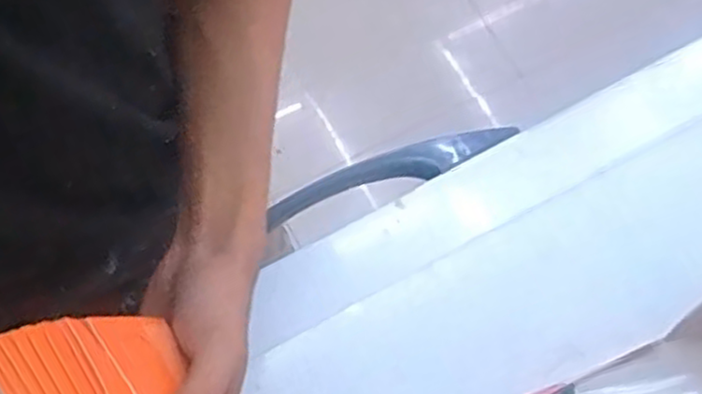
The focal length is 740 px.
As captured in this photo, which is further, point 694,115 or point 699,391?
point 694,115

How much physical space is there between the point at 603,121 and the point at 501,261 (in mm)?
161

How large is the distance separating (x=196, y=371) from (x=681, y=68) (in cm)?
54.0

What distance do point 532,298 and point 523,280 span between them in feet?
0.050

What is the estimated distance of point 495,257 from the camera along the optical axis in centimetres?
59.2

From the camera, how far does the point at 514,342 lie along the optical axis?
1.855 feet

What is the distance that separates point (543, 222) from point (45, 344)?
1.397ft

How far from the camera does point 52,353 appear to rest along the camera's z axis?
0.948 feet

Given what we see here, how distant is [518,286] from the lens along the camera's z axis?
0.585 m

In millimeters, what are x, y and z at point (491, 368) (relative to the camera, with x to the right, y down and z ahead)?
(104, 130, 557)

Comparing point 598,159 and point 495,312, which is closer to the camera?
point 495,312

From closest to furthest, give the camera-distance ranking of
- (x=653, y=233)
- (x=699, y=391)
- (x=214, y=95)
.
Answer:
(x=214, y=95) < (x=699, y=391) < (x=653, y=233)

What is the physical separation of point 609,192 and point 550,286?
94 millimetres

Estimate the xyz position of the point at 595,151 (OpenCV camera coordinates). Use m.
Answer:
(0.198, -0.035, 0.634)

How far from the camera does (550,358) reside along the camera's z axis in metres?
0.563

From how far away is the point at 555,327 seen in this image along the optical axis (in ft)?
1.892

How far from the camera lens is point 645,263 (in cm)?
60.1

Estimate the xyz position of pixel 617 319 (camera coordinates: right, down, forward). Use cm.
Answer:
(20.3, 9.6, 58.4)

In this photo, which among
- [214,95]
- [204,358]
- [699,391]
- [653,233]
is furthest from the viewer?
[653,233]

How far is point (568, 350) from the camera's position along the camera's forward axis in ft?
1.866

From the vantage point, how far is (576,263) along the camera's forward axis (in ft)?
1.968

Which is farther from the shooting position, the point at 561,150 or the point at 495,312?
the point at 561,150

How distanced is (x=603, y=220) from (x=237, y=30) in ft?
1.170
